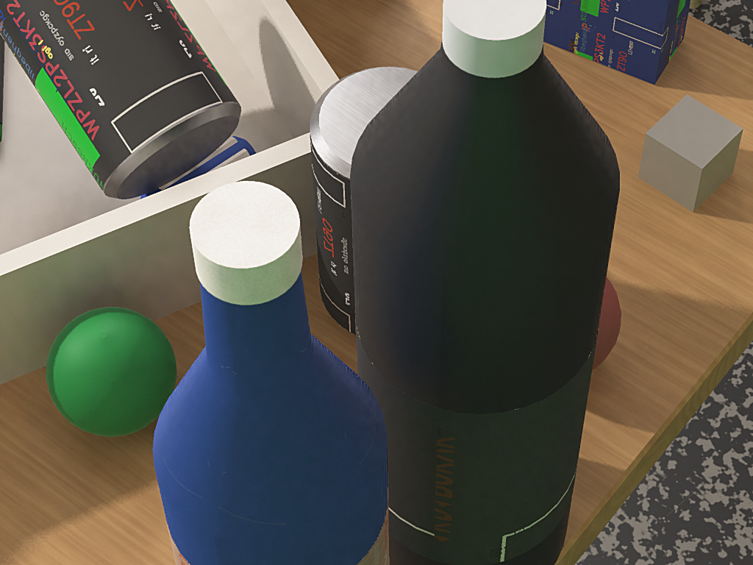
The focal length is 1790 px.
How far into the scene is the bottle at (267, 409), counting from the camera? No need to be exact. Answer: 53 centimetres
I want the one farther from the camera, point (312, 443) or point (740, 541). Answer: point (740, 541)
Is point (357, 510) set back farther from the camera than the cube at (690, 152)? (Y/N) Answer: N
